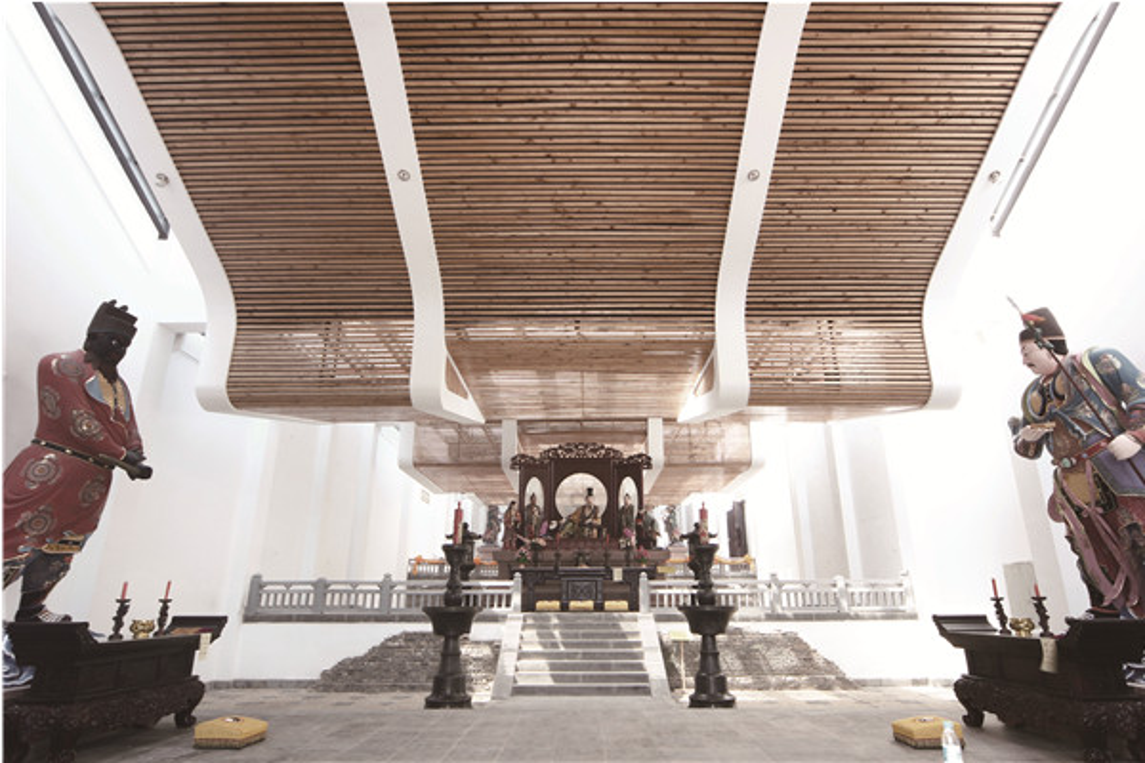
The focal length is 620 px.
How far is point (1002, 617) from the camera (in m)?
4.61
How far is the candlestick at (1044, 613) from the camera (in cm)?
429.7
